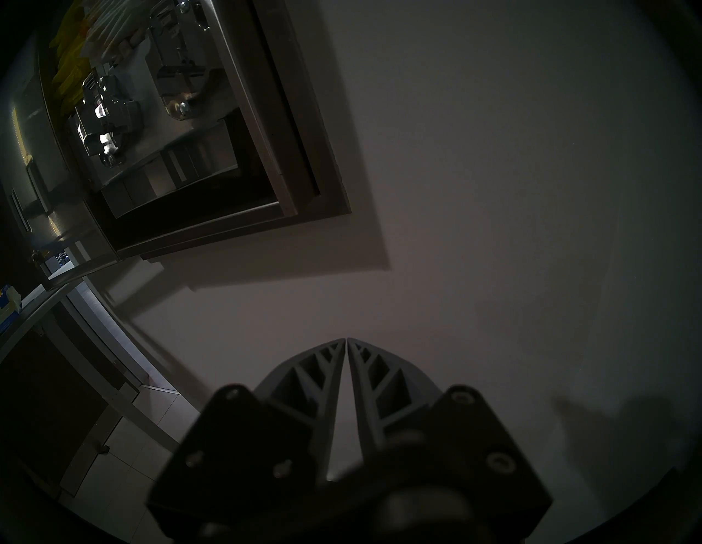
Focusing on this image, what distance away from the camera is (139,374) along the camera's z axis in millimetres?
1713

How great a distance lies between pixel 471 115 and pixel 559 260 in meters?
0.16

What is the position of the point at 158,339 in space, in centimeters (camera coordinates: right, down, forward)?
(-39.7, 14.7, 52.2)

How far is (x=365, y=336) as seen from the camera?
0.35 metres

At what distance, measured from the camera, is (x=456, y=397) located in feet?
0.24

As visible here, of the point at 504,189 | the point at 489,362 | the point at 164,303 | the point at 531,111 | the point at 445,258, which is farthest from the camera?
the point at 164,303

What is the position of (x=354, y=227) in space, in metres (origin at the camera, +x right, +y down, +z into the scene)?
(0.008, -0.042, 0.268)

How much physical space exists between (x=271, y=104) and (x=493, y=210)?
204mm

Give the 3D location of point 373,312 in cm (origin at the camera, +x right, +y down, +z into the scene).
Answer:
(3.3, 5.2, 32.4)

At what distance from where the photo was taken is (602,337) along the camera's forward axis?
0.836ft

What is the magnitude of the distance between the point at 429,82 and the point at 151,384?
7.547ft

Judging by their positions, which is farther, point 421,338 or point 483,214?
point 421,338

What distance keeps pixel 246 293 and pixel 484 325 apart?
0.31 m

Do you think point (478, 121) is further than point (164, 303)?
No

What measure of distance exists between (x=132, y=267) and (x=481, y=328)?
1.740 feet

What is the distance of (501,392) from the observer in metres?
0.34

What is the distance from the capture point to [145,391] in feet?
5.40

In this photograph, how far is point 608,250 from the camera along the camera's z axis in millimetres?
208

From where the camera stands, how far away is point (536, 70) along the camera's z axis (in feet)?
0.52

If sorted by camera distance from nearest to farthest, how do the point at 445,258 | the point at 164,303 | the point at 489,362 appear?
the point at 445,258 → the point at 489,362 → the point at 164,303

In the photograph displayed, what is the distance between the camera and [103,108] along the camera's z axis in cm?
19.9

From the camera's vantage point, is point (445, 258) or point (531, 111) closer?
point (531, 111)

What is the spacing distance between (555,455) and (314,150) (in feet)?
2.06
